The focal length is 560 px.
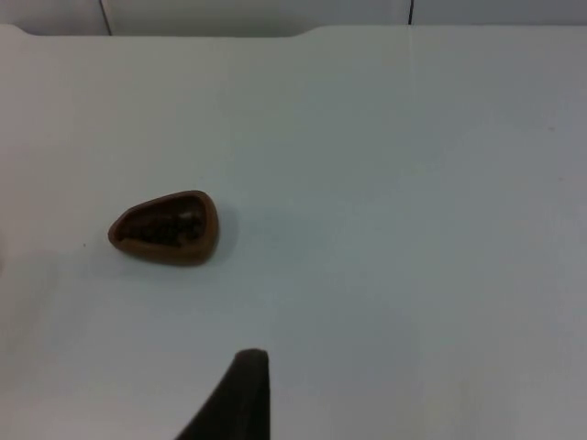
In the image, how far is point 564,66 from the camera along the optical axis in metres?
0.649

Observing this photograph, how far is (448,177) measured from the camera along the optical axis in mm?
542

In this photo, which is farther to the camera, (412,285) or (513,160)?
(513,160)

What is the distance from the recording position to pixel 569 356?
0.418 meters

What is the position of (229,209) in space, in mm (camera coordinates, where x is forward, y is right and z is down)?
(526, -59, -25)

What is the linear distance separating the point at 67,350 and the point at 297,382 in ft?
0.594

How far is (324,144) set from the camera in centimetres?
58.0

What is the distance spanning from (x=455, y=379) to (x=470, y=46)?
0.443 meters

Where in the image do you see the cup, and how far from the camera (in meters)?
(167, 226), 0.508 meters

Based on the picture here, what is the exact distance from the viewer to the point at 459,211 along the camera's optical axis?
0.513 m

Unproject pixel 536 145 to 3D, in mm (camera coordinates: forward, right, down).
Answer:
(566, 244, -91)

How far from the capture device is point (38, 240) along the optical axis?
1.672 feet

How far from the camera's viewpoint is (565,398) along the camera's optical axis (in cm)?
39.7

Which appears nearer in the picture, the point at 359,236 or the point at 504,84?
the point at 359,236

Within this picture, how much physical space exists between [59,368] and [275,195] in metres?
0.238

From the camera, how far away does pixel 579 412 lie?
1.280ft

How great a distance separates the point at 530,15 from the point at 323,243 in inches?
17.76

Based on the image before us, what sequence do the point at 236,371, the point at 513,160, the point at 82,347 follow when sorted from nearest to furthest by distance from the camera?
the point at 236,371 < the point at 82,347 < the point at 513,160
